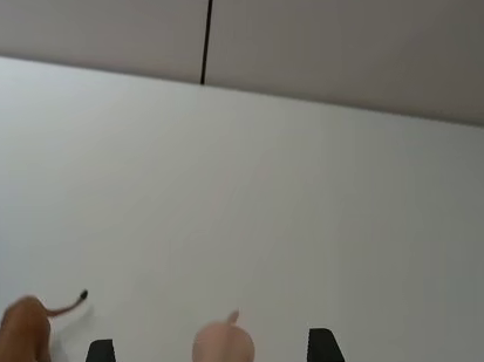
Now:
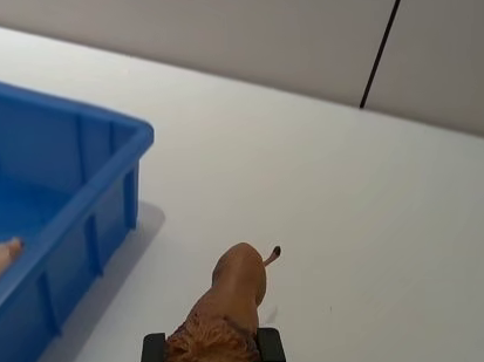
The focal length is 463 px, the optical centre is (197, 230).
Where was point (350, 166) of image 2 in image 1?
[183, 142]
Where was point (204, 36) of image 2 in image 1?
[37, 24]
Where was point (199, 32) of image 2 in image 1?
[31, 19]
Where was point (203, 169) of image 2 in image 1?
[34, 160]
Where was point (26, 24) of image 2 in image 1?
out of view
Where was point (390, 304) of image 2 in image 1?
[207, 268]
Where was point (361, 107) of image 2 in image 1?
[201, 83]
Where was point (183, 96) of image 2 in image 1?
[19, 87]
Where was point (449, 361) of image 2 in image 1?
[256, 312]
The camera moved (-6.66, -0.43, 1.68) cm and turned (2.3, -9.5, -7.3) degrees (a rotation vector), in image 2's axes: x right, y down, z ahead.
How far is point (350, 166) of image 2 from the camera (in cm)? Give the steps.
Match in image 1: (183, 142)
Lens distortion: small
Corrected for the turn = (183, 142) rotated by (-2.3, 9.5, 7.3) degrees = (270, 164)
Parallax in x = 270 - 350 = -80 px
Pixels from centre = 270 - 197 = 73 px
Depth = (focal length * move right - pixels from centre * move ahead) / parallax = (463 * (-6.66) - 73 * 1.68) / (-80) = (-3083.58 - 122.64) / (-80) = -3206.22 / (-80) = 40.1 cm
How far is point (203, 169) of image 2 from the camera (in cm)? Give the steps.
Match in image 1: (34, 160)
Lens distortion: small
Corrected for the turn = (34, 160) rotated by (-2.3, 9.5, 7.3) degrees = (125, 167)
Parallax in x = 125 - 203 = -78 px
Pixels from centre = 125 - 197 = -72 px
Depth = (focal length * move right - pixels from centre * move ahead) / parallax = (463 * (-6.66) - (-72) * 1.68) / (-78) = (-3083.58 - (-120.96)) / (-78) = -2962.62 / (-78) = 38.0 cm
